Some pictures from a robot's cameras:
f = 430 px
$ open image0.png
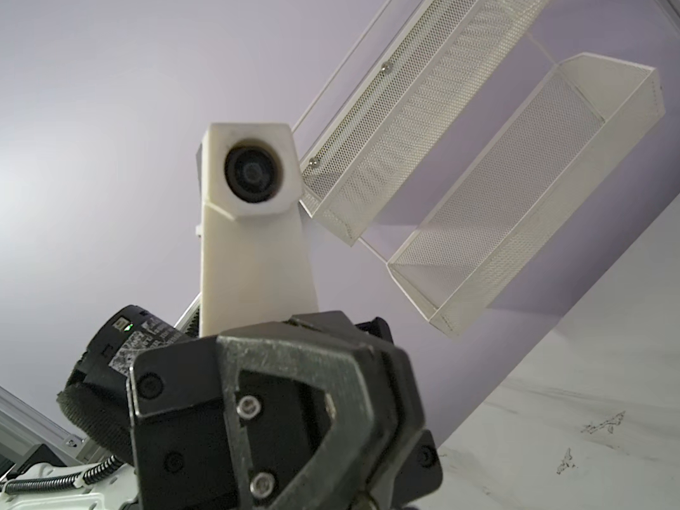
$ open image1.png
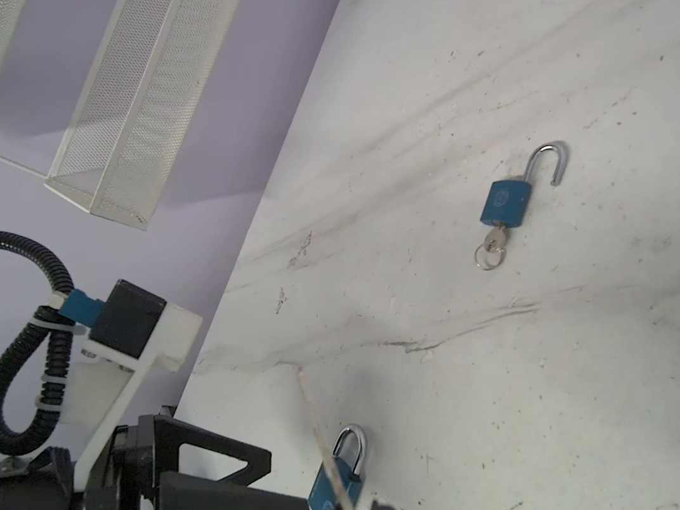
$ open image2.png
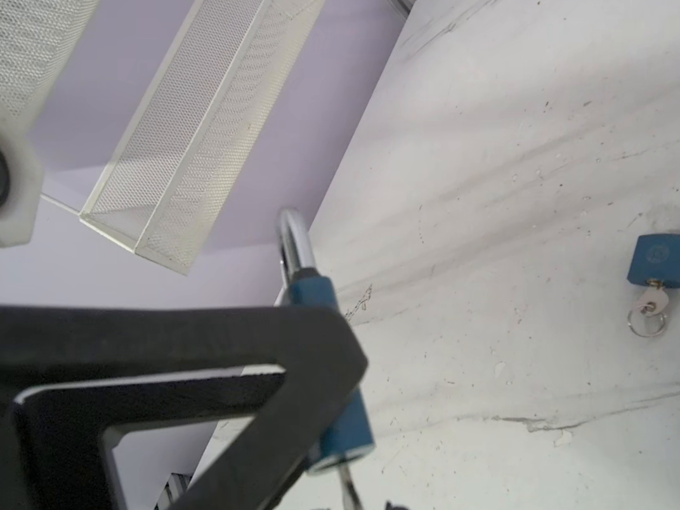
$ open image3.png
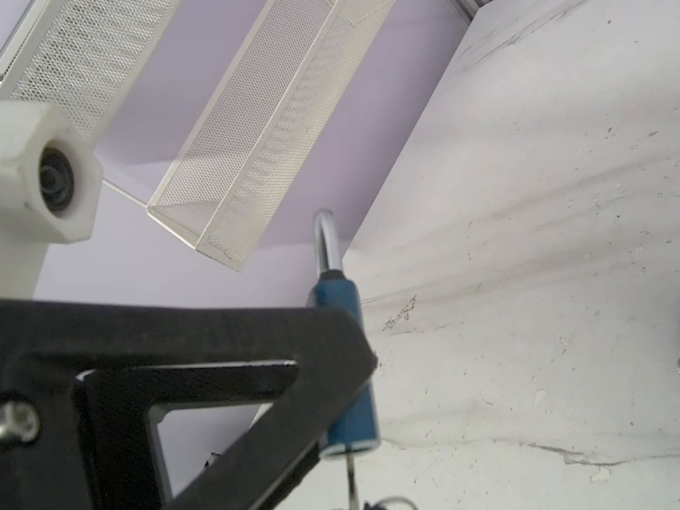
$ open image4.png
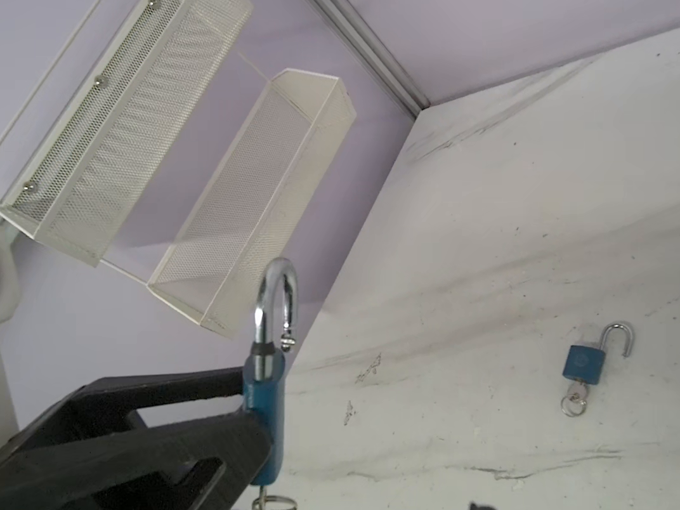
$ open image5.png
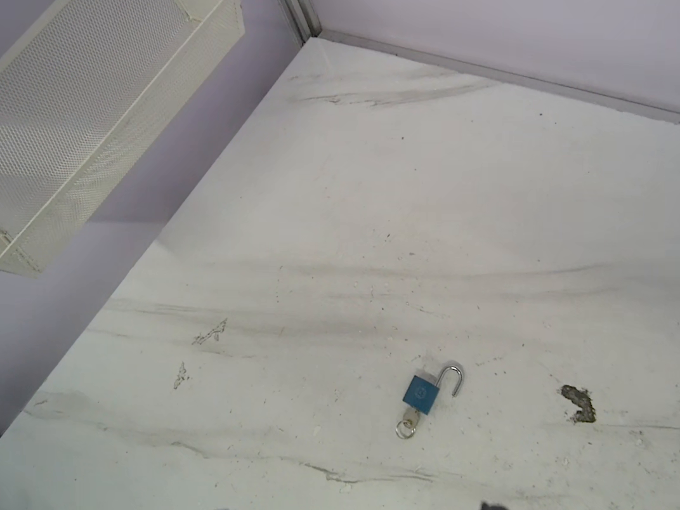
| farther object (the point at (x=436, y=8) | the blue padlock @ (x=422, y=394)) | The point at (x=436, y=8). |
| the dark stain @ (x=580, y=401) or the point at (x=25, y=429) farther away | The point at (x=25, y=429). |
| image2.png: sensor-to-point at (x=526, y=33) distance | 40 cm. |
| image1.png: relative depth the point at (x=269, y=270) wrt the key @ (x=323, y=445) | 22 cm. |
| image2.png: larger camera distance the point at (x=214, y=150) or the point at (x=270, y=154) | The point at (x=270, y=154). |
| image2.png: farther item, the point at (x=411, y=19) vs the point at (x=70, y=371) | The point at (x=411, y=19). |
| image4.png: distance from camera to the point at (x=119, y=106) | 42 cm. |
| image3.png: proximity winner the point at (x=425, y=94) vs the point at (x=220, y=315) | The point at (x=220, y=315). |
